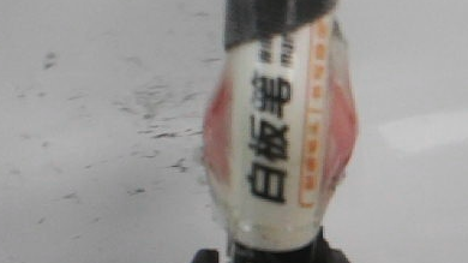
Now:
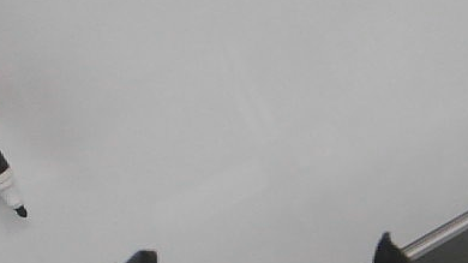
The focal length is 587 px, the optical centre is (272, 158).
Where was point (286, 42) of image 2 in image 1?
out of view
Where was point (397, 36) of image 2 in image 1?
out of view
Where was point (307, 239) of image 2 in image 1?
out of view
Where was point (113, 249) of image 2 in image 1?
out of view
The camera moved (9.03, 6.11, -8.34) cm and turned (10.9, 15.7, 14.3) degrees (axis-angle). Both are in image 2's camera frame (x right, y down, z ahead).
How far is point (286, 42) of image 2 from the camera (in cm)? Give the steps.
In image 1: out of view, so can't triangulate
Depth by eye ≈ 36.2 cm
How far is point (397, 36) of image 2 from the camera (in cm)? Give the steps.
In image 1: out of view, so can't triangulate
Depth by eye ≈ 39.3 cm
